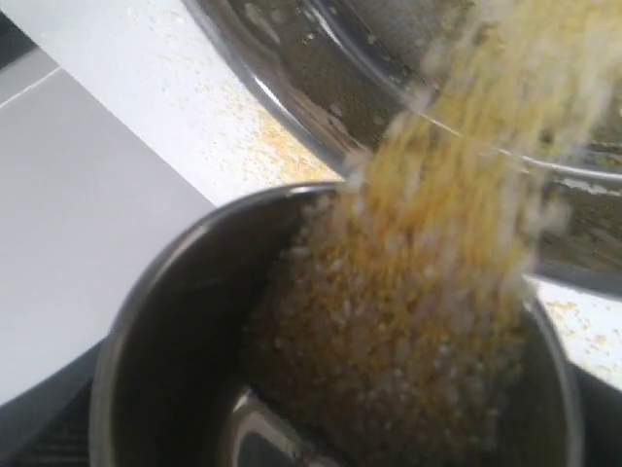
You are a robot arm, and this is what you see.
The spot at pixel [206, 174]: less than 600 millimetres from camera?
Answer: Yes
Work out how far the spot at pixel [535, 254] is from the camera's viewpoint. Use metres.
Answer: 0.140 metres
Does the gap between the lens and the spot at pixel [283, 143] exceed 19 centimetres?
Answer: Yes
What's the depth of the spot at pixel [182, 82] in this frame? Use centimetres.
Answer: 34.7 centimetres
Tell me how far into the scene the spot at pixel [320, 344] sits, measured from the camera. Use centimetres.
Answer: 8.8 centimetres
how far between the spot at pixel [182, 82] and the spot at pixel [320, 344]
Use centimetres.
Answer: 30.0 centimetres
